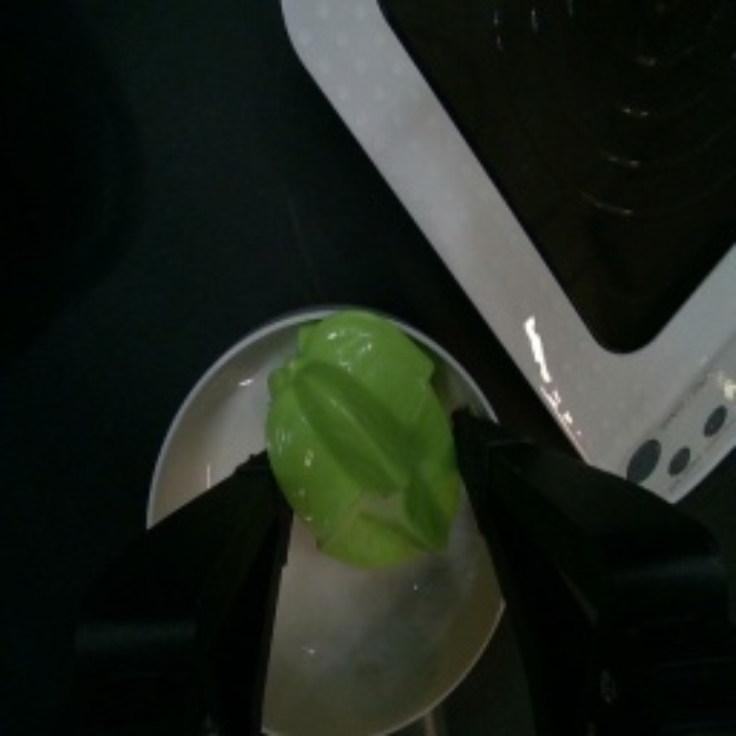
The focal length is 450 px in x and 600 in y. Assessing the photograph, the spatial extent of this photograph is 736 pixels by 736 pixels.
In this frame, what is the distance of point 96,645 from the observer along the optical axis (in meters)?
0.068

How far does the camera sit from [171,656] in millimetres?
69

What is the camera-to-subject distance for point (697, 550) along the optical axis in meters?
0.073

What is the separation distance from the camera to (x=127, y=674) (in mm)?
69

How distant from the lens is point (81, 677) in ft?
0.225

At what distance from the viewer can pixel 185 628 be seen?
6.9 centimetres
